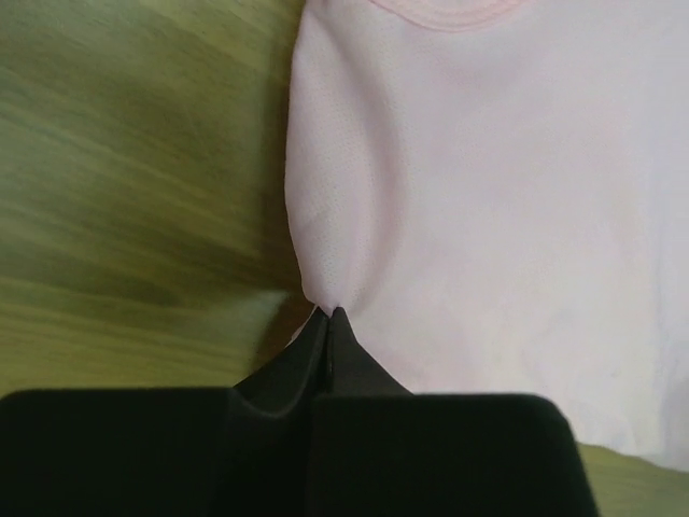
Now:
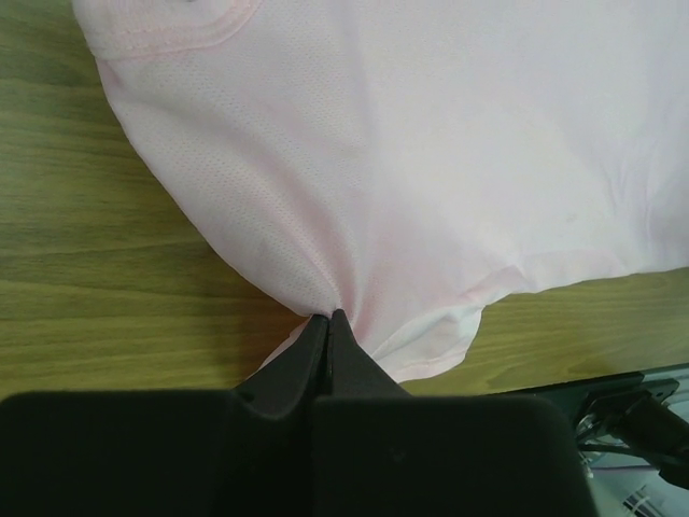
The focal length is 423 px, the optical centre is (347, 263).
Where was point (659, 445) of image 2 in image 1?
out of view
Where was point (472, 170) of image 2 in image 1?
hidden
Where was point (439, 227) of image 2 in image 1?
hidden
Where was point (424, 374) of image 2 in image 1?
out of view
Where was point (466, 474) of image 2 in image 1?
on the gripper
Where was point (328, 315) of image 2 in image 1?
on the gripper
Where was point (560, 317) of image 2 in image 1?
out of view
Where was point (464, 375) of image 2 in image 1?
out of view
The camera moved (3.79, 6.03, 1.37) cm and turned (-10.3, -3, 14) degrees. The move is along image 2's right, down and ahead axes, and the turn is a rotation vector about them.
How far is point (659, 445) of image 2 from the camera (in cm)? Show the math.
In image 1: out of view, so can't triangulate
Estimated depth: about 44.5 cm
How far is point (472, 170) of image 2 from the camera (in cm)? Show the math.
In image 1: hidden, so can't triangulate
Estimated depth: about 22.6 cm
